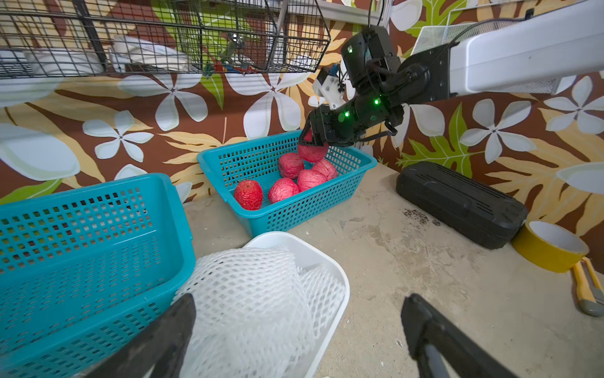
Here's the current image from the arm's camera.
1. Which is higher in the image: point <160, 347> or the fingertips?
In the image, the fingertips appear higher than point <160, 347>.
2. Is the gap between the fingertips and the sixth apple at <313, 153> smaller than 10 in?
No
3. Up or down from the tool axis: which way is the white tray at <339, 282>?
In the end effector's frame, the vertical direction toward the white tray at <339, 282> is down.
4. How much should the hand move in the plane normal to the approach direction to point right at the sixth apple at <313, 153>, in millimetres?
The gripper should go 31 mm to the right and 76 mm down.
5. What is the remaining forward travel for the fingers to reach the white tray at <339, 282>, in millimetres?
About 127 mm along the axis.
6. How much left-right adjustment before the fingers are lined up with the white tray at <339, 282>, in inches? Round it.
Probably 2 in to the right.
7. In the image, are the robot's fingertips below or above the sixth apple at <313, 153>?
In the image, the robot's fingertips are below the sixth apple at <313, 153>.
